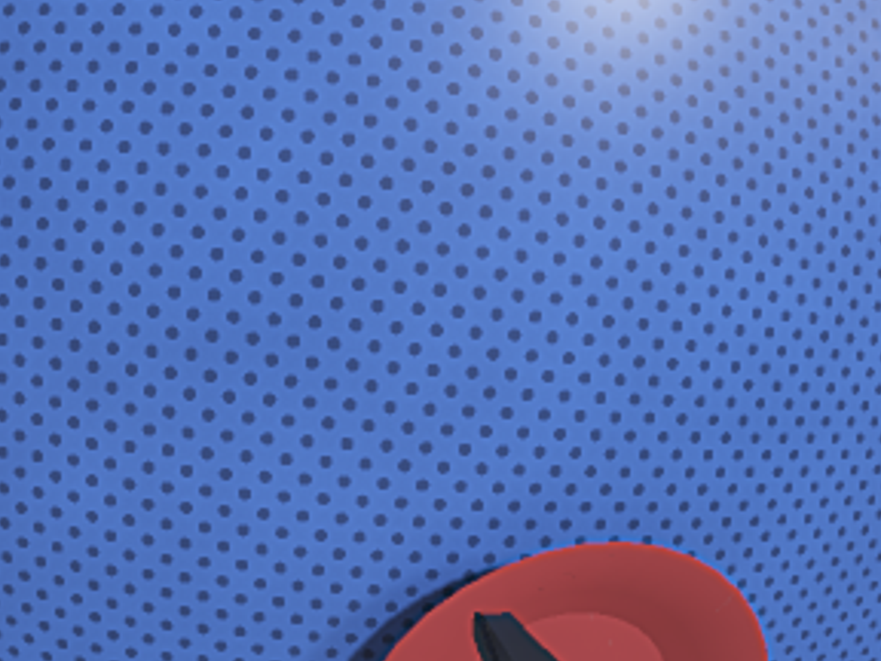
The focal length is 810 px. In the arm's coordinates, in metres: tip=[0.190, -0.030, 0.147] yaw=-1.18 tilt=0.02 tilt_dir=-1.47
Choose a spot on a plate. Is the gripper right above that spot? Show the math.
Plate: at (610, 634)
Spot straight below the gripper: (260, 430)
Error right in the image ~ 0.117 m
Error up in the image ~ -0.074 m
Image right, in the arm's axes = (cos(yaw), sin(yaw)) = (cos(-1.18), sin(-1.18)) = (0.381, -0.925)
Image up, in the arm's axes = (-sin(yaw), cos(yaw)) = (0.925, 0.381)
Move = error right * image right + error up * image up = 0.117 * (0.381, -0.925) + (-0.074) * (0.925, 0.381) = (-0.024, -0.136) m
Goal = tip + move = (0.190, -0.030) + (-0.024, -0.136) = (0.166, -0.166) m
Distance to move = sqrt((-0.024)**2 + (-0.136)**2) = 0.138 m
Lined up (within 0.02 m)? 0.138 >= 0.02, so no
